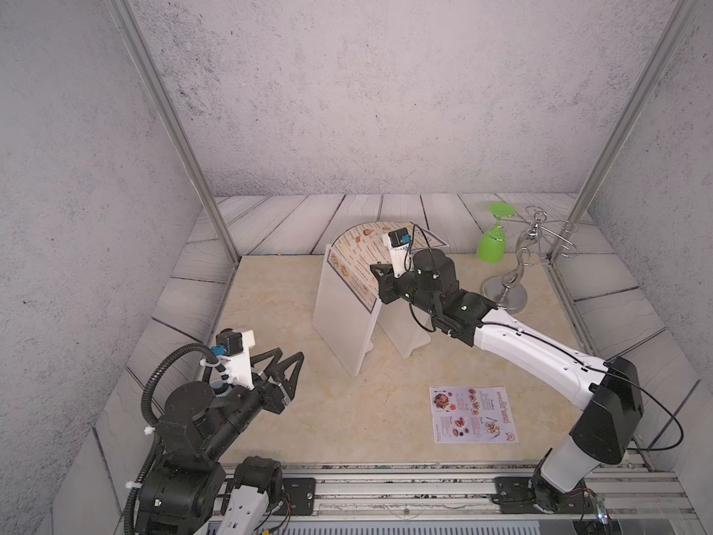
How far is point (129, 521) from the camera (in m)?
0.407
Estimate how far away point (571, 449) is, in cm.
54.1
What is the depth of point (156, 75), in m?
0.803
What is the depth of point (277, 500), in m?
0.678
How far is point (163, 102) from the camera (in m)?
0.840
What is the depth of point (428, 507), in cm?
73.7
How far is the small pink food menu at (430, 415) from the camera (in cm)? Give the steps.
True size ~ 13.8 cm
Edges: (428, 387), (433, 443)
Size in the image = sqrt((433 - 428)**2 + (443 - 387)**2) = 56 px
Focal length ~ 340 px
Depth = focal length * true size / size in the image = 340 * 13.8 / 56 = 83.8 cm
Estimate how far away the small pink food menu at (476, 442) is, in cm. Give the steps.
True size ~ 20.8 cm
Edges: (433, 443), (518, 441)
Size in the image = sqrt((518 - 433)**2 + (443 - 441)**2) = 85 px
Depth = focal length * true size / size in the image = 340 * 20.8 / 85 = 83.2 cm
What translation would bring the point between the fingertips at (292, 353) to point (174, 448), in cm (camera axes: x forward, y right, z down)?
-18.9, -10.0, 7.8
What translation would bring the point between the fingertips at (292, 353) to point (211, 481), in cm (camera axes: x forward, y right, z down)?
-18.4, -5.7, 12.3
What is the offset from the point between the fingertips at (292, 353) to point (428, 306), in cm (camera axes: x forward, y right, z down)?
-0.2, 24.7, -8.5
